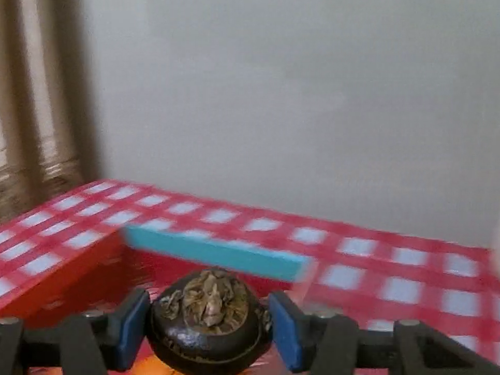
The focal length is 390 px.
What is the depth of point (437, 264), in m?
0.308
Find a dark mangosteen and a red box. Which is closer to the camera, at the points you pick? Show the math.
Dark mangosteen: pixel (209, 340), depth ≈ 10.9 cm
Red box: pixel (74, 275), depth ≈ 27.4 cm
Comparison: 10.9 < 27.4
Answer: dark mangosteen
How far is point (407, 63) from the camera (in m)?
0.340
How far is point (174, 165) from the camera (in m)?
0.574
